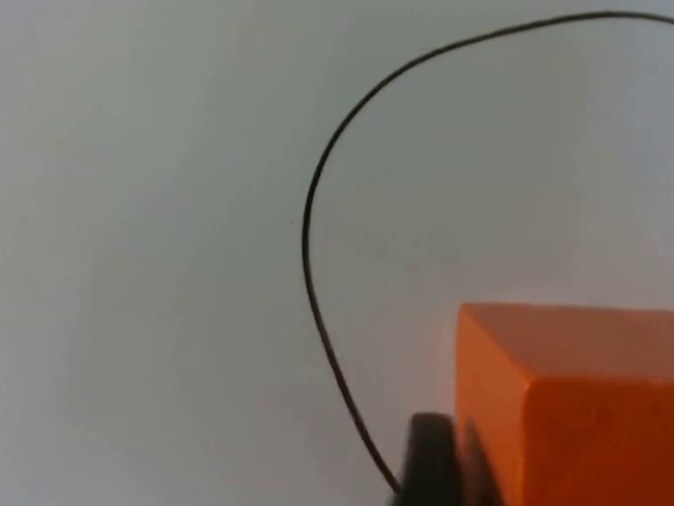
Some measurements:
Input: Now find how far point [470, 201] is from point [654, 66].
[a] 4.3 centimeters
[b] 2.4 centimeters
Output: [a] 4.3 centimeters
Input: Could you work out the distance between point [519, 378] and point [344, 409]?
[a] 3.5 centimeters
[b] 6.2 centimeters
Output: [b] 6.2 centimeters
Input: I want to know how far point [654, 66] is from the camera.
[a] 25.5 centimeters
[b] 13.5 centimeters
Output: [b] 13.5 centimeters
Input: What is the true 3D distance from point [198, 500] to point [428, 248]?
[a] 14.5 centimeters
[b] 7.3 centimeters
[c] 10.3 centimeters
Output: [b] 7.3 centimeters
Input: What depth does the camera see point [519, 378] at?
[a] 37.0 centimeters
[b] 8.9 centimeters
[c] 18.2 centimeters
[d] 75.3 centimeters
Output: [b] 8.9 centimeters
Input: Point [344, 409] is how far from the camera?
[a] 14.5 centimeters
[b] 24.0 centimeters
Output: [a] 14.5 centimeters
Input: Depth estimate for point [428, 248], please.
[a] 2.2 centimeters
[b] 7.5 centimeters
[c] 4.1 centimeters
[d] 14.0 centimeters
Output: [d] 14.0 centimeters
